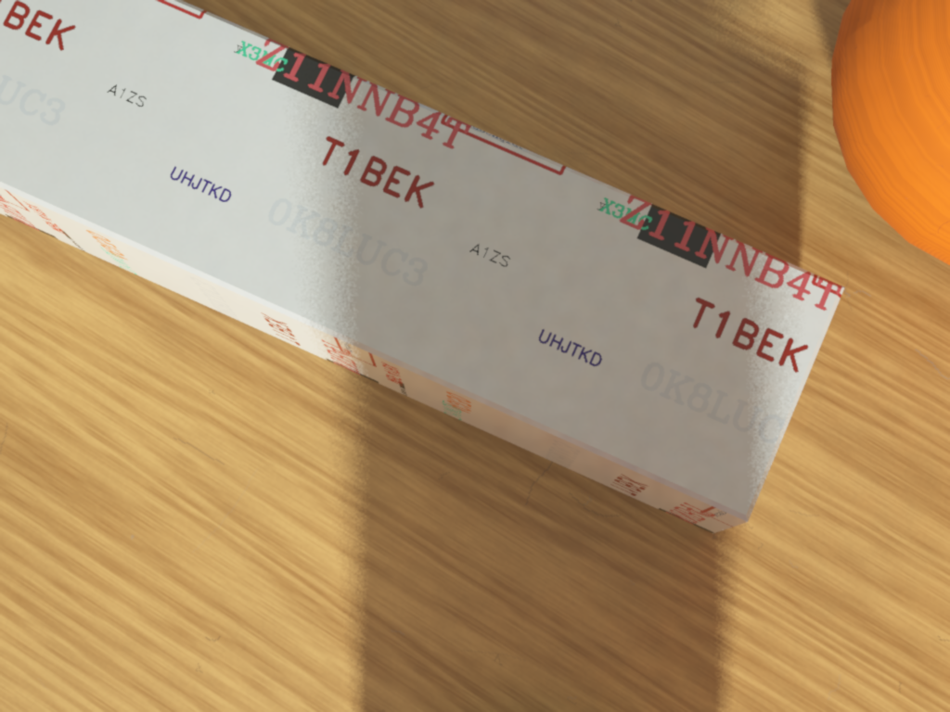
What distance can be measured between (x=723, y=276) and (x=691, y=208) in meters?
0.04

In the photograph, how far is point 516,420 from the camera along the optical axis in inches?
9.09

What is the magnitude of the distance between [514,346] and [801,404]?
66 mm

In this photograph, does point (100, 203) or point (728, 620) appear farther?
point (728, 620)

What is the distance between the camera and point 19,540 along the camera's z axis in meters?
0.26

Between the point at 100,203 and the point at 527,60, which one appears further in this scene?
the point at 527,60

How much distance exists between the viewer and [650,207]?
0.771 ft

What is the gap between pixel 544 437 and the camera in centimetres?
23.5

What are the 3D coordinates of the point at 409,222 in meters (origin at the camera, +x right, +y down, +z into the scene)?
(-0.011, -0.023, 0.234)

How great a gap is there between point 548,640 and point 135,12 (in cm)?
13.6

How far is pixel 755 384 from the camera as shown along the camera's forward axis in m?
0.23

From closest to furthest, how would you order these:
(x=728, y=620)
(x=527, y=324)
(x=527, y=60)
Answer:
(x=527, y=324)
(x=728, y=620)
(x=527, y=60)

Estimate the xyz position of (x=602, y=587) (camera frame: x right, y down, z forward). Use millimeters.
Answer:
(24, 43, 257)

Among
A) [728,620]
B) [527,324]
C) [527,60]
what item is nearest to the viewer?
[527,324]

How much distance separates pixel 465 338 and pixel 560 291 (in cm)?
1.8

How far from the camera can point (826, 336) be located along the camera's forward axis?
266mm

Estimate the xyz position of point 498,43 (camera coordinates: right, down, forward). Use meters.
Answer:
(0.005, -0.063, 0.277)

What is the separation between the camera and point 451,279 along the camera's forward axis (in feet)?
0.76

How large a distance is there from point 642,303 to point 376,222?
0.156ft

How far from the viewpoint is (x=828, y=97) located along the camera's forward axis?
275 millimetres

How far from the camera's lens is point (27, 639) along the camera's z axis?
0.26m

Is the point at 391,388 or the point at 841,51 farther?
the point at 391,388

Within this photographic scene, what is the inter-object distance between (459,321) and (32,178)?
0.08 metres
